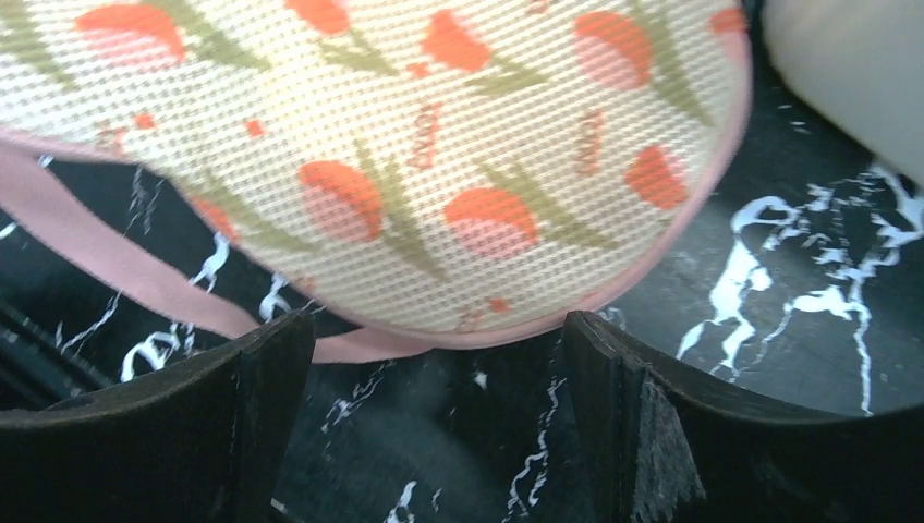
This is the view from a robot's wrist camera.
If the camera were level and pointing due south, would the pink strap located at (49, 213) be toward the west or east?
east
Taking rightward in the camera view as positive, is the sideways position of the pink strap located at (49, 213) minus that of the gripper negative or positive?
negative
